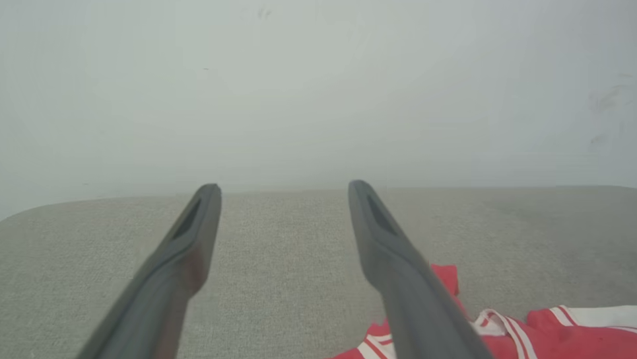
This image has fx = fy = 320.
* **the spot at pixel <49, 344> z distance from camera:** 0.25 m
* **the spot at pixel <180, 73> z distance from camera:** 0.56 m
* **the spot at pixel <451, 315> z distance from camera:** 0.06 m
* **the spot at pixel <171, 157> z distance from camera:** 0.63 m
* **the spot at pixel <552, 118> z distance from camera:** 0.71 m
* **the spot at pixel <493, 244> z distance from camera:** 0.40 m
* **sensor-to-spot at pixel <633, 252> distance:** 0.40 m
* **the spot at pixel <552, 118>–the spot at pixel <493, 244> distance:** 0.48 m
